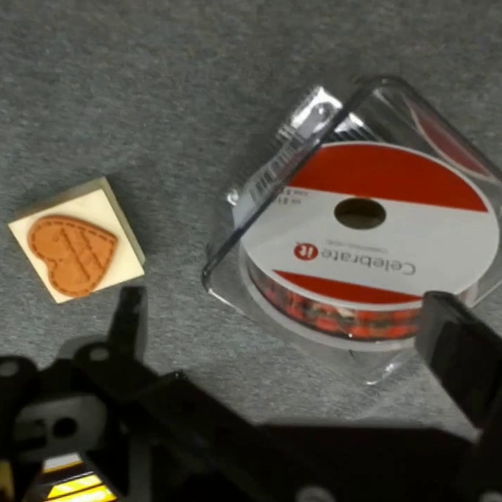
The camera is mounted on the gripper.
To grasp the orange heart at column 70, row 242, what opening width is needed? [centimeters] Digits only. 4.1
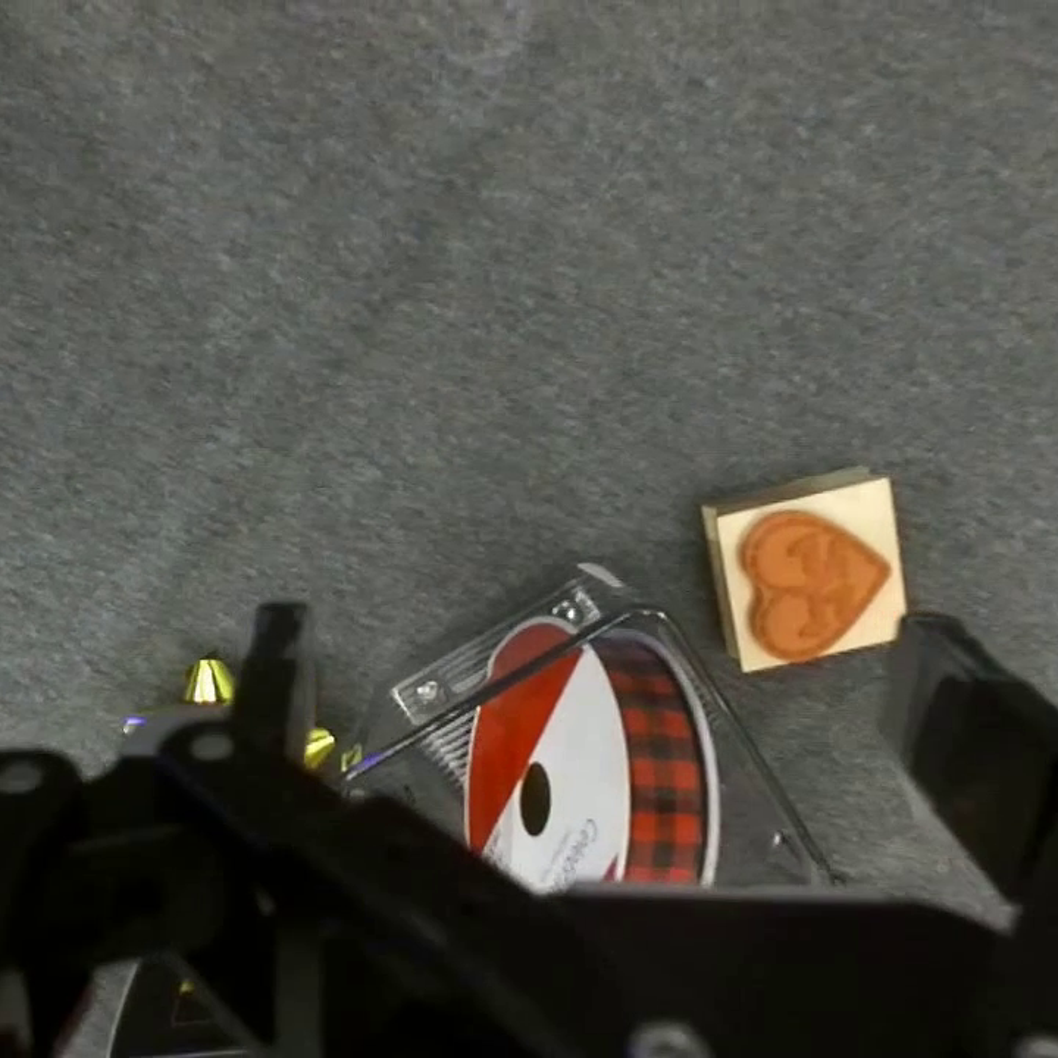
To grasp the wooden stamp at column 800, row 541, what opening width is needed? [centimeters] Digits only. 5.4
